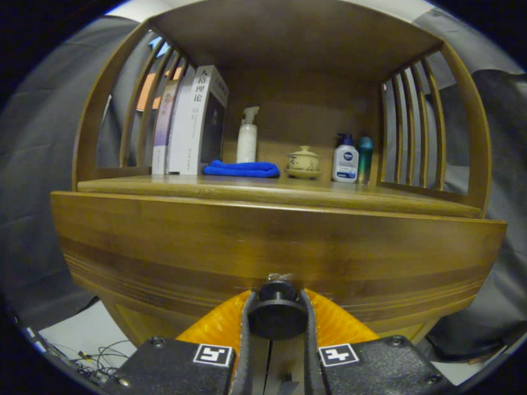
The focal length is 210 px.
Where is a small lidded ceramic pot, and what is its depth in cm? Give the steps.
Position in the image: (304, 162)
Endpoints: (287, 161), (319, 163)
Size in the image = √((319 - 287)² + (163 - 161)²) = 32 px
True size ≈ 7.1 cm
Distance = focal length · true size / size in the image = 210 · 7.1 / 32 = 46.6 cm
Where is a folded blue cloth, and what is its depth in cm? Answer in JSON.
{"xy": [242, 168], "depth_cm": 37.1}
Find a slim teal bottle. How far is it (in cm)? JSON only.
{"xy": [364, 155], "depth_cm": 49.2}
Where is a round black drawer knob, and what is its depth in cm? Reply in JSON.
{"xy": [276, 311], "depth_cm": 11.9}
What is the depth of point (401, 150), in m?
0.400
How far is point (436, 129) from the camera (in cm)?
25.6
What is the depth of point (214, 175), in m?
0.364
